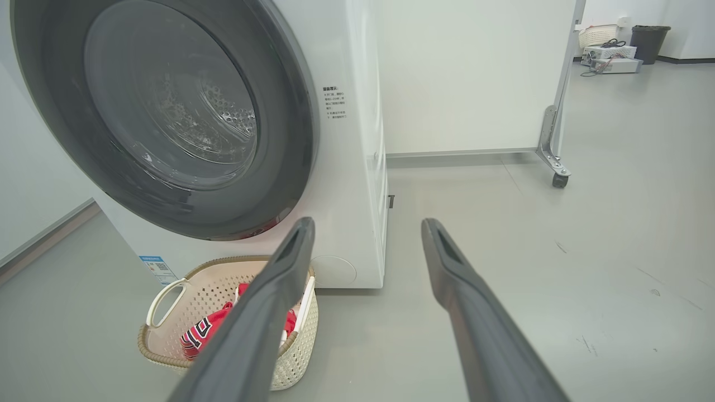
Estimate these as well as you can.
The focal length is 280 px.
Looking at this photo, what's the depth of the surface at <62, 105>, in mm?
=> 374 millimetres or so.
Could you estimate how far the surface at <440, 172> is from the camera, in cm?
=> It's 97.9 centimetres away.
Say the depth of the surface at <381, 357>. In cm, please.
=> Depth: 47.6 centimetres.
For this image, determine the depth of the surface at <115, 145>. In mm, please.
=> Somewhere near 427 millimetres.
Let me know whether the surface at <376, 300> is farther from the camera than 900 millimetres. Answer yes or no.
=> No
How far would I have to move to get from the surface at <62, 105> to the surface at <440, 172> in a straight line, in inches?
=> About 37.2 inches, straight-line.
